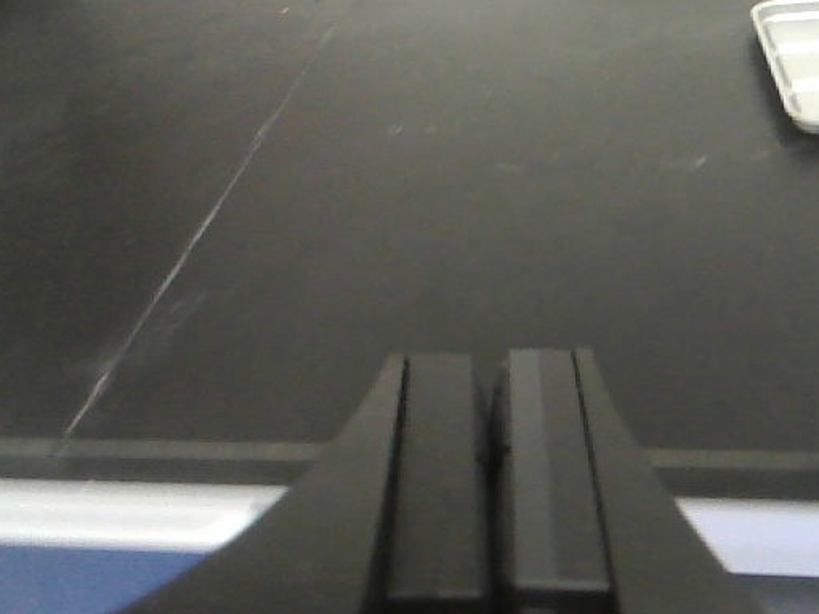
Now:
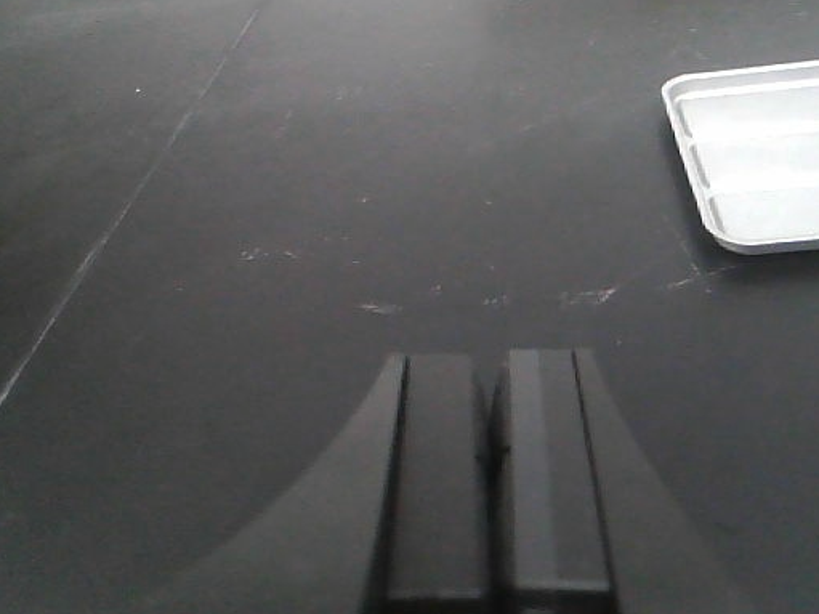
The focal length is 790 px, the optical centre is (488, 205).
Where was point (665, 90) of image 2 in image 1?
[755, 12]
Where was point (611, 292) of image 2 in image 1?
[703, 160]
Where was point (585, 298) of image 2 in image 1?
[679, 164]
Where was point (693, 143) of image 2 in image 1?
[777, 54]
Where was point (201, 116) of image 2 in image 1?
[341, 30]
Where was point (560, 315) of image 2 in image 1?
[658, 174]
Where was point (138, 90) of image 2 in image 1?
[285, 10]
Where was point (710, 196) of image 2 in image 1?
[792, 93]
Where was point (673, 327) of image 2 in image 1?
[754, 184]
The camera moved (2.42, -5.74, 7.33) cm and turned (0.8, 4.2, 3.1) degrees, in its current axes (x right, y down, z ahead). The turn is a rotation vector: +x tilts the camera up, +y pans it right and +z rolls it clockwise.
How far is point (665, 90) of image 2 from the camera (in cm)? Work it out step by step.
Same point in image 1: (755, 12)
Lens distortion: small
Without the rotation = (755, 12) rotated by (-0.8, -4.2, -3.1) degrees = (681, 15)
Disparity in y = 15 - 90 = -75 px
Pixels from centre = 15 - 205 = -190 px
Depth = (focal length * move down - pixels from centre * move ahead) / disparity = (790 * (-5.74) - (-190) * 7.33) / (-75) = (-4534.6 - (-1392.7)) / (-75) = -3141.9 / (-75) = 41.9 cm
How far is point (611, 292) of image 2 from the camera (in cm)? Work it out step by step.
Same point in image 1: (703, 160)
Lens distortion: small
Without the rotation = (703, 160) rotated by (-0.8, -4.2, -3.1) degrees = (639, 162)
Disparity in y = 162 - 292 = -130 px
Pixels from centre = 162 - 205 = -43 px
Depth = (focal length * move down - pixels from centre * move ahead) / disparity = (790 * (-5.74) - (-43) * 7.33) / (-130) = (-4534.6 - (-315.19)) / (-130) = -4219.41 / (-130) = 32.5 cm
